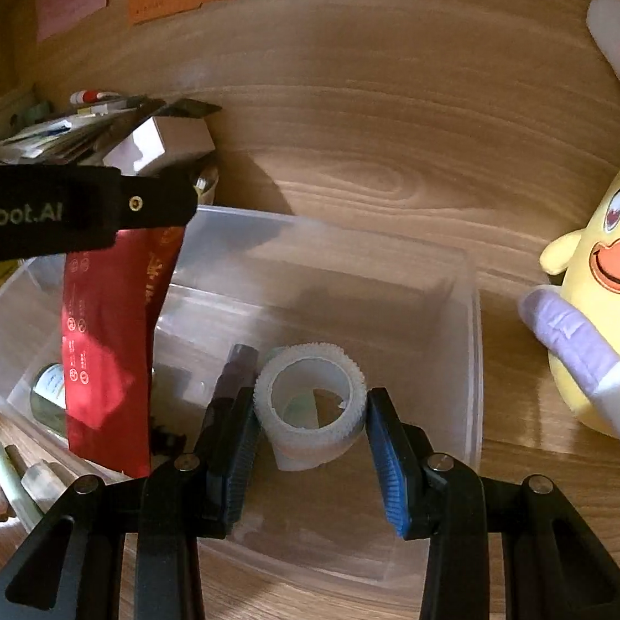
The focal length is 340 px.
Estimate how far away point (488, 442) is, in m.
0.169
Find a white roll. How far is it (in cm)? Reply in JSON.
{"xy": [298, 370], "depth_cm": 12.3}
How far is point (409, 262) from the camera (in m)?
0.179
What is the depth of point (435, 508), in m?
0.065
